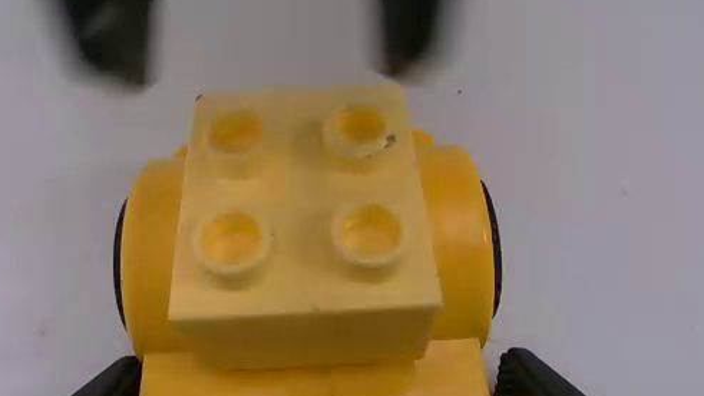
How far is the pale yellow four-stud brick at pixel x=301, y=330 laterally from where the fingertips are?
0.003 m left

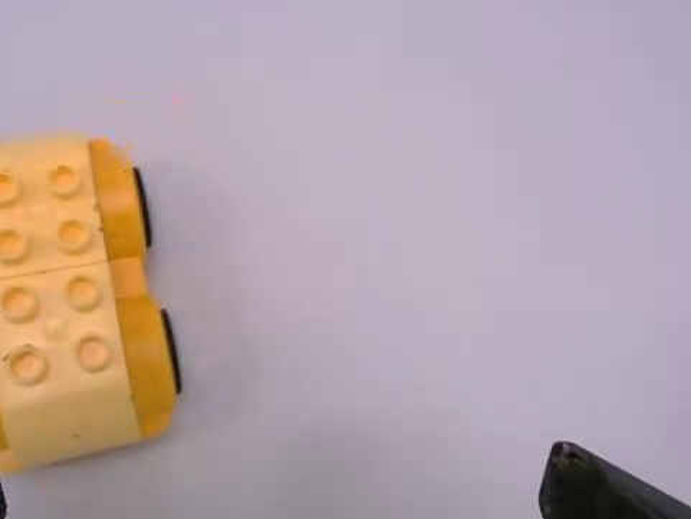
How far is the yellow car laterally from where the fingertips are?
0.054 m left

